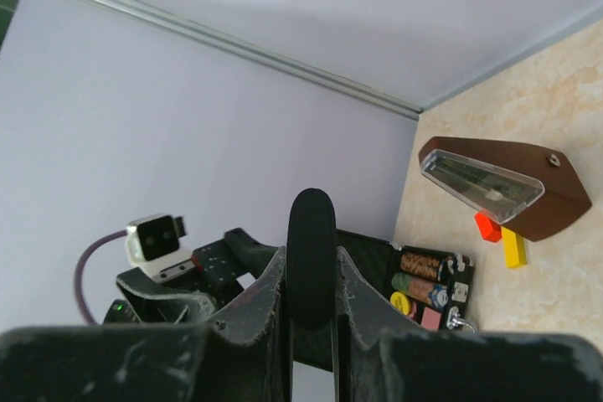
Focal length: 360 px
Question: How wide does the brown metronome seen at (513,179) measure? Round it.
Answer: 11 cm

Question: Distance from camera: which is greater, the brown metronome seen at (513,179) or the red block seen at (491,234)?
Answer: The red block

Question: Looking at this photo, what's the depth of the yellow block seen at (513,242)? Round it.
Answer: 52 cm

